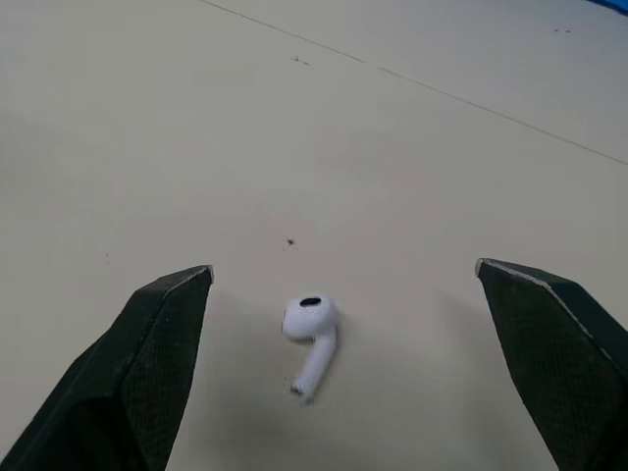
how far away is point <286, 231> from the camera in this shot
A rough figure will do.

around 0.16 m

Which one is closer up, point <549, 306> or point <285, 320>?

point <549, 306>

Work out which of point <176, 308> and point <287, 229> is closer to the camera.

point <176, 308>

